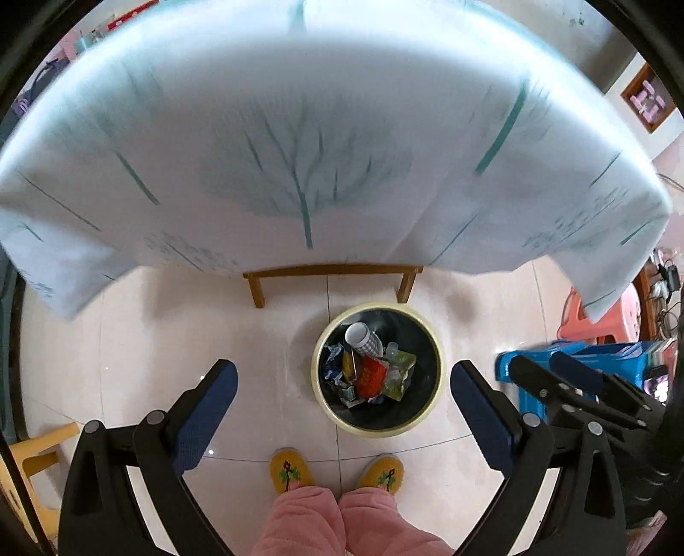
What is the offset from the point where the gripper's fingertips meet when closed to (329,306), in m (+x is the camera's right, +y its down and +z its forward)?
(-0.029, 0.009, 0.569)

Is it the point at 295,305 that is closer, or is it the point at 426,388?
the point at 426,388

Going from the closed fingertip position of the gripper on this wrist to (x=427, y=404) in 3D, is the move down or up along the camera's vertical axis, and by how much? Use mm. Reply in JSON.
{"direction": "down", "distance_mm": 170}

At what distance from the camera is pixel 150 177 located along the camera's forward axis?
0.09 m

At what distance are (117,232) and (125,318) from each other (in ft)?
2.37

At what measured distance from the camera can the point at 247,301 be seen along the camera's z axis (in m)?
0.68

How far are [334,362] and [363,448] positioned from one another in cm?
27.4

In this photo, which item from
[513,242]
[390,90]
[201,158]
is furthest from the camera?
[513,242]

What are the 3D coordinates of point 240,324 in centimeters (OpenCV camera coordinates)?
(-26.5, 9.4, 65.8)

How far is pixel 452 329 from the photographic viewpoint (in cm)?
71.5

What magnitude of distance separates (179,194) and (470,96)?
138 millimetres

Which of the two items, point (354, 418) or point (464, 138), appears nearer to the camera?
point (464, 138)

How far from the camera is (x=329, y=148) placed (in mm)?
97

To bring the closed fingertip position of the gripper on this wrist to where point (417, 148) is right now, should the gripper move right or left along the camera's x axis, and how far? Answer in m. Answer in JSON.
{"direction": "right", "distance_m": 0.033}

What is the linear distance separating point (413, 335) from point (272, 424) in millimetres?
418

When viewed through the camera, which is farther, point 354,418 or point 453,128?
point 354,418

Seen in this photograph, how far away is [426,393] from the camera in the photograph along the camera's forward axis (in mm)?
450

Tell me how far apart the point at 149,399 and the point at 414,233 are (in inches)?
31.50

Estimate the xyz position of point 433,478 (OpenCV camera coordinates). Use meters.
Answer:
(0.272, 0.551, 0.587)

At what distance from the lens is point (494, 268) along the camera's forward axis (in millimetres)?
243

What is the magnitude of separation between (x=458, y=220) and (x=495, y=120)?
8.4 cm

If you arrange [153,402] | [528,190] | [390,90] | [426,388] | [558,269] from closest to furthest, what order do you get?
[390,90] < [528,190] < [426,388] < [153,402] < [558,269]

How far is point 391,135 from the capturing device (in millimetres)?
91

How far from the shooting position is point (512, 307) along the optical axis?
0.76 metres

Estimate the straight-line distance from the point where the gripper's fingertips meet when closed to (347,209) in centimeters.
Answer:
8.0

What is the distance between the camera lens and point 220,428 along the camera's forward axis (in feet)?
1.89

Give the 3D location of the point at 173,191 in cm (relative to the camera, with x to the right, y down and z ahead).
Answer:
(-8.3, -4.9, 10.6)
